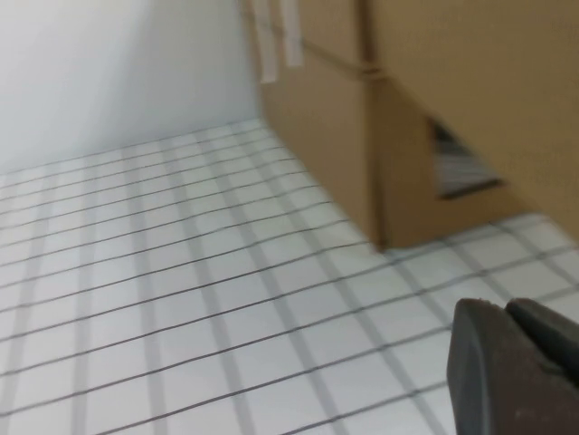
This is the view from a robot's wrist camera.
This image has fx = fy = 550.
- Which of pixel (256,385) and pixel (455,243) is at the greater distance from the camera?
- pixel (455,243)
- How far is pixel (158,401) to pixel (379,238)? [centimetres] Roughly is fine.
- 19 centimeters
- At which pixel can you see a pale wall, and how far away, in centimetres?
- (109,63), 60 centimeters
